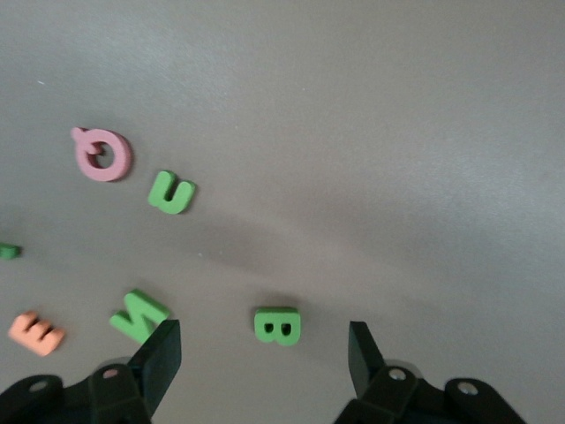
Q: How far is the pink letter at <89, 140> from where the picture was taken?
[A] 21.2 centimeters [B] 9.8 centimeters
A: [A]
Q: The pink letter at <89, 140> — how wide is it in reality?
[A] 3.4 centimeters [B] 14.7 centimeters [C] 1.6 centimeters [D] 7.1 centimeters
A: [A]
